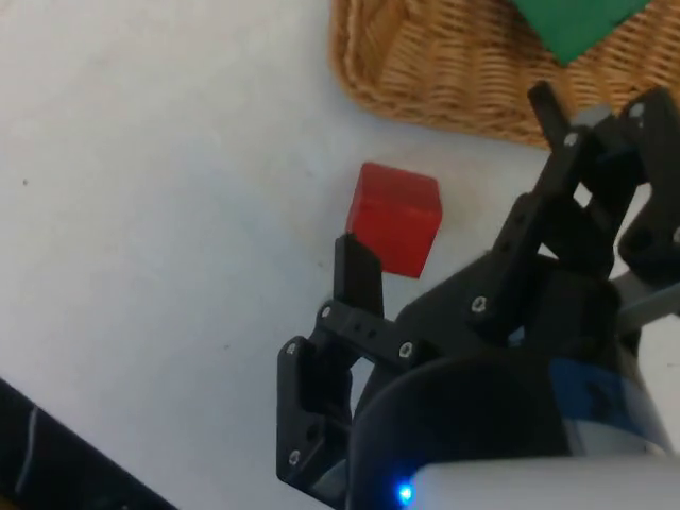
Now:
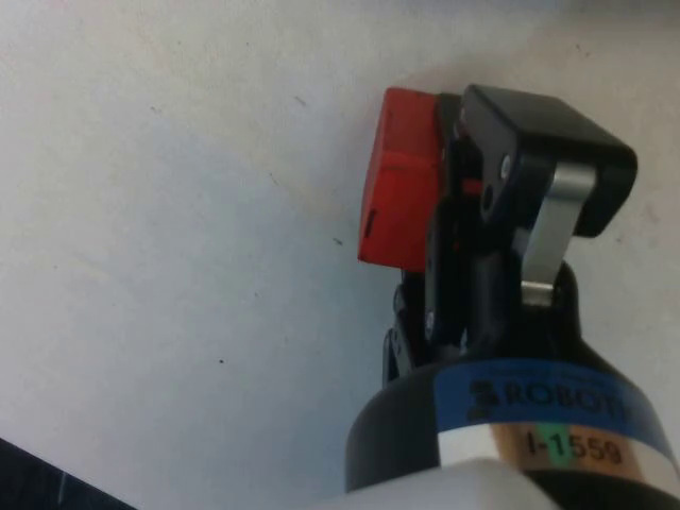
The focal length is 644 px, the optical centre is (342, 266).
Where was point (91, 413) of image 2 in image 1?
[118, 387]
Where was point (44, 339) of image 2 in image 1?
[99, 323]
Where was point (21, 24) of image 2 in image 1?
[146, 113]
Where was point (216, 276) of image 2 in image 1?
[235, 283]
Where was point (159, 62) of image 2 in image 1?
[227, 143]
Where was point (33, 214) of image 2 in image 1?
[119, 230]
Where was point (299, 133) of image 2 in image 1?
[306, 192]
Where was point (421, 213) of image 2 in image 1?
[379, 243]
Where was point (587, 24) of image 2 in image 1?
[477, 147]
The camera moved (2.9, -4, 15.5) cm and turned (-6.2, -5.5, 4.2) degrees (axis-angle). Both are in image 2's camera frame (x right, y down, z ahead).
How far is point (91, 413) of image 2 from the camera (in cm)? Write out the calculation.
In image 1: (118, 387)
Lens distortion: small
Without the rotation = (118, 387) rotated by (6.2, 5.5, -4.2) degrees = (195, 327)
Parallax in x = 195 − 91 = 104 px
Pixels from centre = 195 − 342 = -147 px
Depth = (focal length × move right − pixels from centre × move ahead) / parallax = (644 × 2.9 − (-147) × 15.5) / 104 = (1867.6 − (-2278.5)) / 104 = 4146.1 / 104 = 39.9 cm
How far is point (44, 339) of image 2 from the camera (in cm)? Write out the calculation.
In image 1: (99, 323)
Lens distortion: small
Without the rotation = (99, 323) rotated by (6.2, 5.5, -4.2) degrees = (170, 267)
Parallax in x = 170 − 44 = 126 px
Pixels from centre = 170 − 342 = -172 px
Depth = (focal length × move right − pixels from centre × move ahead) / parallax = (644 × 2.9 − (-172) × 15.5) / 126 = (1867.6 − (-2666)) / 126 = 4533.6 / 126 = 36.0 cm
